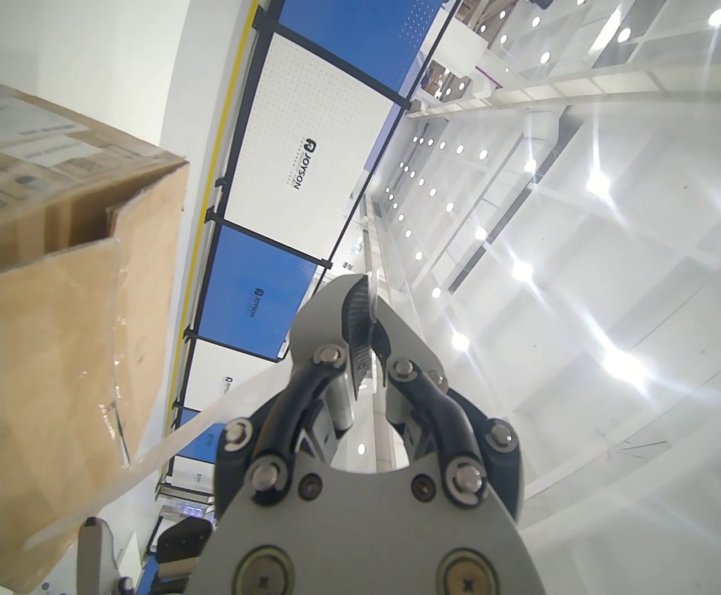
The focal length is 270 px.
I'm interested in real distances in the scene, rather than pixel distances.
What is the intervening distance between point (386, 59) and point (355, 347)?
2.397 metres

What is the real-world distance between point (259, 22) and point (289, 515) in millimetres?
2583

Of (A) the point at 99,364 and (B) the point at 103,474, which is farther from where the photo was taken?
(B) the point at 103,474

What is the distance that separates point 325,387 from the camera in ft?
0.270

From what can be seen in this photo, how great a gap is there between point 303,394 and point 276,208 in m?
2.487

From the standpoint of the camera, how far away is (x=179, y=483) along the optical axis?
4156 mm

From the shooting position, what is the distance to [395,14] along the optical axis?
65.95 inches

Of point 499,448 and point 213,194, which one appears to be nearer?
point 499,448

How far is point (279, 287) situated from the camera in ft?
8.857

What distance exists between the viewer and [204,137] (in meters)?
1.734

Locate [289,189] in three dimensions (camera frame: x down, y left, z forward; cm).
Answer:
(-90.6, 65.6, 222.9)

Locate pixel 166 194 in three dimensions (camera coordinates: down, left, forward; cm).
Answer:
(-7.4, 14.7, 18.8)

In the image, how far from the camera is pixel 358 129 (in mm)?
2031

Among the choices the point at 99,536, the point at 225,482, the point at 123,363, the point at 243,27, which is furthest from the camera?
the point at 243,27

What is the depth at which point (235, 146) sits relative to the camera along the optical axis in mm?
2060

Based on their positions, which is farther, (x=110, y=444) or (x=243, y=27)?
(x=243, y=27)

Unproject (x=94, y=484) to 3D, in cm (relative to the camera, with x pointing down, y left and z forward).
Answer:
(16.6, 24.3, 21.6)

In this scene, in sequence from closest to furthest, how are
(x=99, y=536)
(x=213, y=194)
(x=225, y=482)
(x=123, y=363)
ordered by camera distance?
(x=225, y=482) → (x=99, y=536) → (x=123, y=363) → (x=213, y=194)

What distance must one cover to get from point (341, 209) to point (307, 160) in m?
0.471

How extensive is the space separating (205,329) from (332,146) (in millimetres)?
2331

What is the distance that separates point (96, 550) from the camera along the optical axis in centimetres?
15.2

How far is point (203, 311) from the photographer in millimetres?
2813

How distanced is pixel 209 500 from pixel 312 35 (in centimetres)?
617.8
